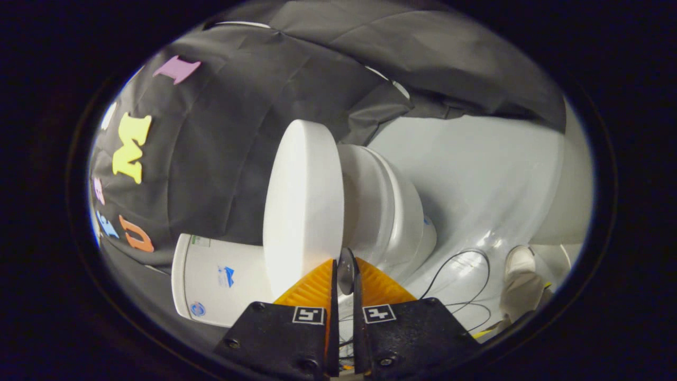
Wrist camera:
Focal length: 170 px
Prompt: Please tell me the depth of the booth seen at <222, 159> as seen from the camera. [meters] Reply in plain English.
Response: The booth seen at <222, 159> is at a depth of 0.695 m.

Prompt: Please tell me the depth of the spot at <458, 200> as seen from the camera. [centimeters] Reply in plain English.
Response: The depth of the spot at <458, 200> is 47.3 cm.

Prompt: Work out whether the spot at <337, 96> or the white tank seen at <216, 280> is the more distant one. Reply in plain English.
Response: Of the spot at <337, 96> and the white tank seen at <216, 280>, the more remote from the camera is the spot at <337, 96>.

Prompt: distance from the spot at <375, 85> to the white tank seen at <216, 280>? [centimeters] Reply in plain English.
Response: The real-world distance between the spot at <375, 85> and the white tank seen at <216, 280> is approximately 112.7 cm.

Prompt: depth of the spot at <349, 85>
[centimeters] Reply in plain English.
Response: Looking through the camera, the spot at <349, 85> is about 69.1 cm away.

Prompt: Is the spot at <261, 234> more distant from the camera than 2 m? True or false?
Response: false

